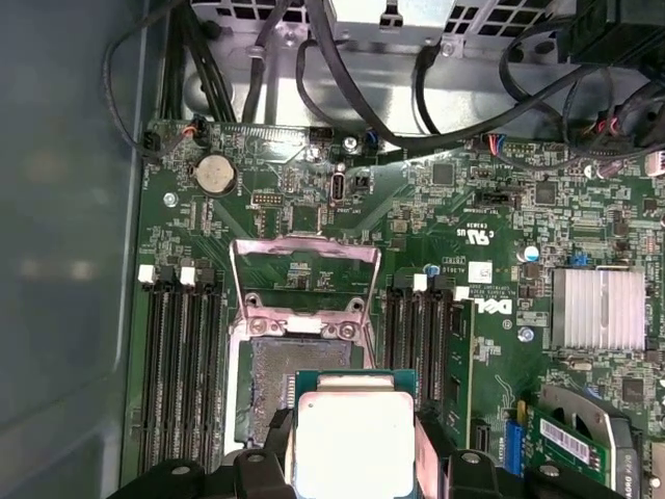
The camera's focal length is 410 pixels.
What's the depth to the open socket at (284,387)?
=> 21.6 centimeters
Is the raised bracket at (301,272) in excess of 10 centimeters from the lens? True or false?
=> true
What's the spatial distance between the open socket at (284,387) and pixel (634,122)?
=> 24.6 centimeters
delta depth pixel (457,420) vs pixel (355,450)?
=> 5.0 centimeters
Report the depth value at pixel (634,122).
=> 23.2 centimeters
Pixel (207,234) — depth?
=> 22.1 centimeters
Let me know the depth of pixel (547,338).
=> 22.4 centimeters
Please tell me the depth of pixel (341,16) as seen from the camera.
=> 14.5 centimeters
